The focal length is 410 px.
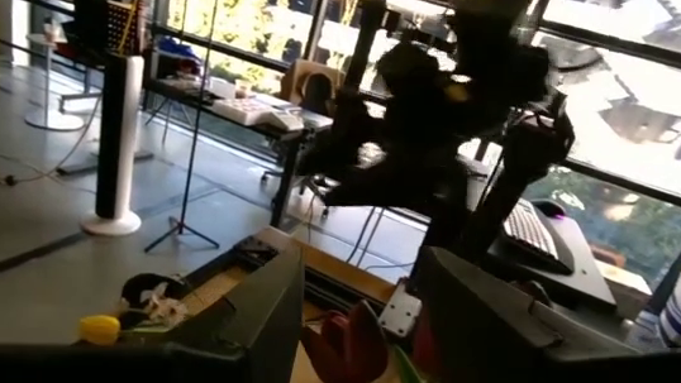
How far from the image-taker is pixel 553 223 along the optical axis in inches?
51.63

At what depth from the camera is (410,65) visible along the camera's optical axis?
0.343 meters

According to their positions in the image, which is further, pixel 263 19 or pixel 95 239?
pixel 263 19

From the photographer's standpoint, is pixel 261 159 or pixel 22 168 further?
pixel 261 159

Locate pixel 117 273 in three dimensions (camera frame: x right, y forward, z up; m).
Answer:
(-1.084, 1.942, -0.399)

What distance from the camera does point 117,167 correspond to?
208.6cm

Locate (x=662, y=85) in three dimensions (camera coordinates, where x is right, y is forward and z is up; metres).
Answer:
(2.222, 2.870, 0.734)

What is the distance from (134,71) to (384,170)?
1962mm

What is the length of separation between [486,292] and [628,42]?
11.650 ft

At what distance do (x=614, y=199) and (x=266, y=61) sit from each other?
3048mm

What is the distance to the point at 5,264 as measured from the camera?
1775 mm

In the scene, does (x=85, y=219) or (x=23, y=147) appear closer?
(x=85, y=219)

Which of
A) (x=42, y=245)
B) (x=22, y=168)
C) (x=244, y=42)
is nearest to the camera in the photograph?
(x=42, y=245)

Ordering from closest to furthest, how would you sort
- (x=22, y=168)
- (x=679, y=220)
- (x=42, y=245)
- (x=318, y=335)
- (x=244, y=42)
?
(x=318, y=335) < (x=42, y=245) < (x=22, y=168) < (x=679, y=220) < (x=244, y=42)

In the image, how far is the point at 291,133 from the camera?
6.812 ft

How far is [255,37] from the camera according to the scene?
360.4 centimetres

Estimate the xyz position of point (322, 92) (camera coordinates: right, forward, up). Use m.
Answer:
(-0.145, 3.191, 0.767)

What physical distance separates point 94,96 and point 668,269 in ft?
16.201

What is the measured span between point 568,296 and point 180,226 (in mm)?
2125

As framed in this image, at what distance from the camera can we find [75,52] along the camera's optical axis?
2204 millimetres

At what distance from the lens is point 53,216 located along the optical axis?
2.202 m

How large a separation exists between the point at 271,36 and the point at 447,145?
3553 mm

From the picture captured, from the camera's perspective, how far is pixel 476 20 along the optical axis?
13.19 inches
